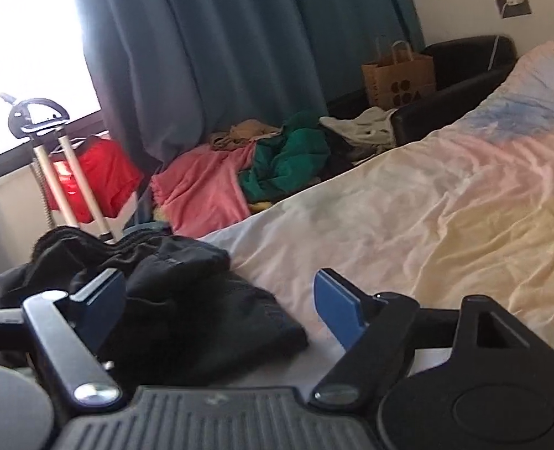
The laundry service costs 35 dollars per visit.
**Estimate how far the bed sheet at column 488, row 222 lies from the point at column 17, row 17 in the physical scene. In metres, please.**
They're about 1.99 meters apart.

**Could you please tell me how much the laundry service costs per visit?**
The laundry service costs 35 dollars per visit.

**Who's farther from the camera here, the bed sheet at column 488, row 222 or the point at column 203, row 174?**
The point at column 203, row 174 is further.

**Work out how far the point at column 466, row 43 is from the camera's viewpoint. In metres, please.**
It's roughly 1.50 meters from the lens.

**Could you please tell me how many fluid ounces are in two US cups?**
There are 16 US fluid ounces in two US cups.

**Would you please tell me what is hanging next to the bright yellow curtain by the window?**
The curtain by the window is actually a dark blue-grey rather than bright yellow, and something red is next to it.

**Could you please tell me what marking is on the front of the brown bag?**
The brown bag has a dark printed design made up of rounded shapes.

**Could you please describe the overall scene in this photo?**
The photo shows a room with a bed covered in a pale, multicoloured sheet, with dark clothing lying on it. Behind the bed are a heap of clothes, a dark curtain beside a bright window, and a paper bag near a black seat. Parts of a dark gripper are visible along the bottom edge.

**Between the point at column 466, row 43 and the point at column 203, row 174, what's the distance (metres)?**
Approximately 1.23 meters.

